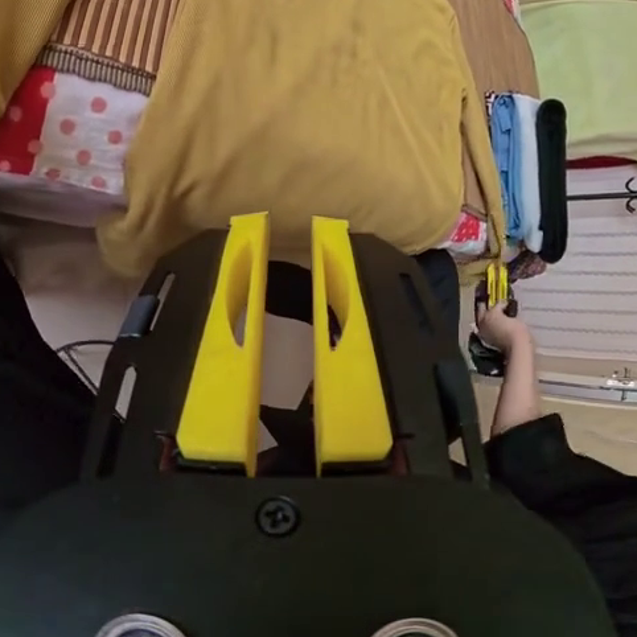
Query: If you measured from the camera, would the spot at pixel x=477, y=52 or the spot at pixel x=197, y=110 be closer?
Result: the spot at pixel x=197, y=110
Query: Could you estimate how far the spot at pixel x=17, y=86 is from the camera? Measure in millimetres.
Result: 130 mm
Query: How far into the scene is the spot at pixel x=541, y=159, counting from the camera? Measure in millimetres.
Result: 725 mm
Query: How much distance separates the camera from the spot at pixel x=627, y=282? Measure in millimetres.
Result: 2182 mm
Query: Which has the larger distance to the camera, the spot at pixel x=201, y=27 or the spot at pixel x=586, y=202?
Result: the spot at pixel x=586, y=202
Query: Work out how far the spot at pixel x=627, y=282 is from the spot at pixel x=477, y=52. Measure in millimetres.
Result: 2399 mm
